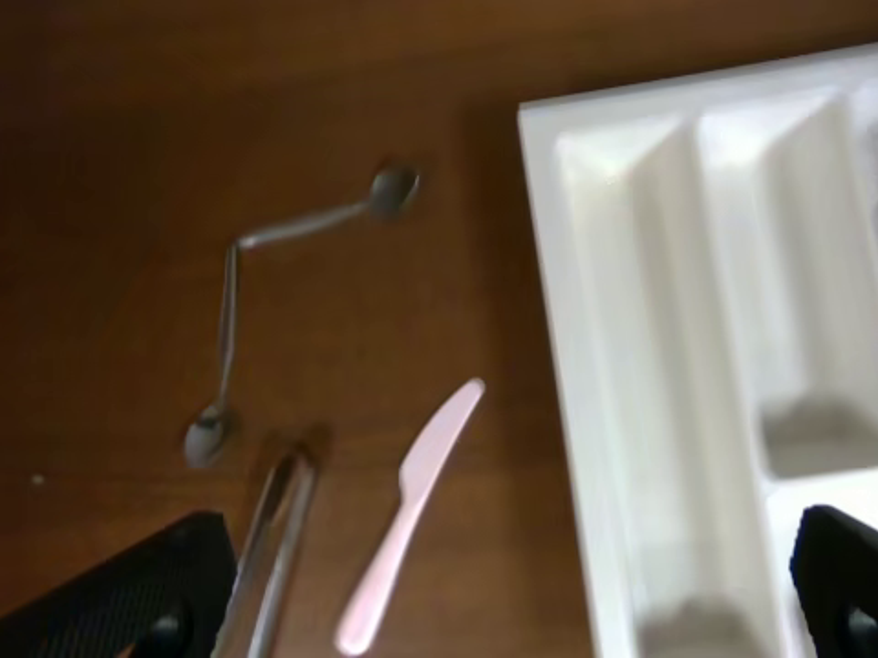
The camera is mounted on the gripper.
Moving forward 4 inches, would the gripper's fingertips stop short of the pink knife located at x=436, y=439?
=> Yes.
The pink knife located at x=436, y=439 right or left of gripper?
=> Left.
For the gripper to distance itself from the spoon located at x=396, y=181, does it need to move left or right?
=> Right.
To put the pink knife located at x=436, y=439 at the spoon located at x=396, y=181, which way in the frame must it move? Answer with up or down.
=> Up.
